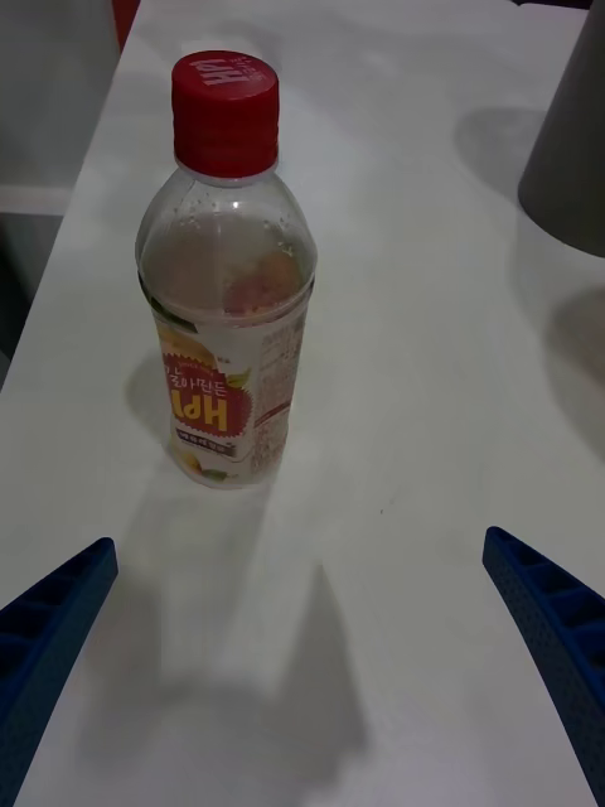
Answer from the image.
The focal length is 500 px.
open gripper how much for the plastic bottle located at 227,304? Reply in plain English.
The breadth of the plastic bottle located at 227,304 is about 6.2 cm.

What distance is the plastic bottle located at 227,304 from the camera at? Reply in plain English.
From the viewpoint of this photo, the plastic bottle located at 227,304 is 16.3 cm away.

